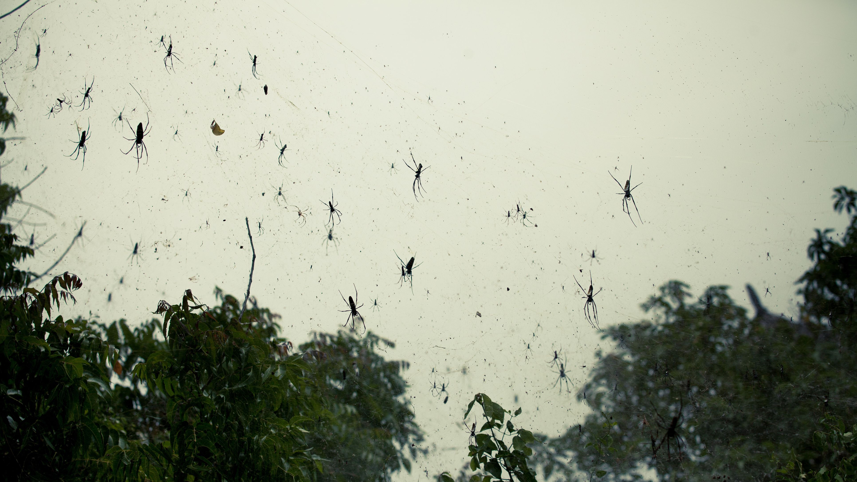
Q: Judging by the image, how wide do you think the small spider @ (627, 196) is?
[A] 4.3 inches
[B] 8.6 inches
[C] 2.2 inches
[D] 17.1 inches
A: [C] 2.2 inches
Q: Give me the direct distance from the spider @ (671, 432) to the small spider @ (627, 196).
[A] 19.7 inches
[B] 10.7 inches
[C] 36.0 inches
[D] 5.9 inches
A: [A] 19.7 inches
Q: Not the length, the width: how wide is the spider @ (671, 432)?
[A] 3.1 inches
[B] 6.2 inches
[C] 4.4 inches
A: [A] 3.1 inches
Q: Along its longest axis, how long is the spider @ (671, 432)?
[A] 18.7 inches
[B] 12.0 inches
[C] 5.0 inches
[D] 7.8 inches
A: [C] 5.0 inches
Q: The small spider @ (627, 196) — real length?
[A] 2.9 inches
[B] 1.7 inches
[C] 1.0 inches
[D] 5.0 inches
A: [D] 5.0 inches
